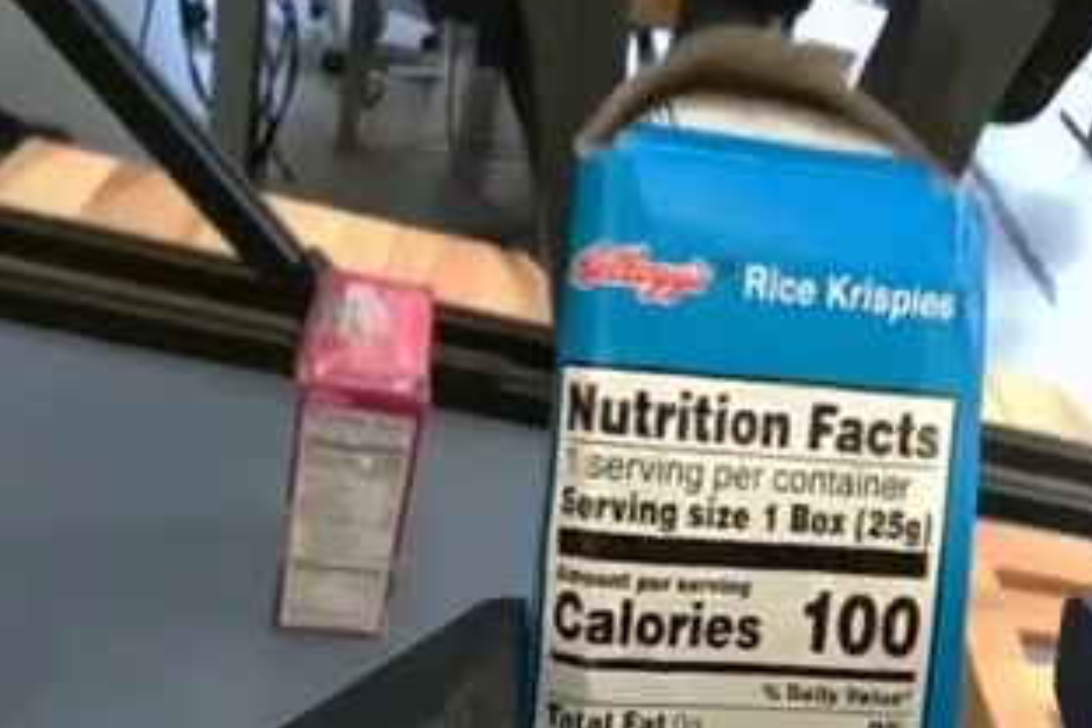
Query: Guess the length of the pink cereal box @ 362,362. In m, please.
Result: 0.135 m
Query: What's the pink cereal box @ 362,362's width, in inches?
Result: 1.5 in
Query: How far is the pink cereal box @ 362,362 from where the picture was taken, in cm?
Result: 37.9 cm
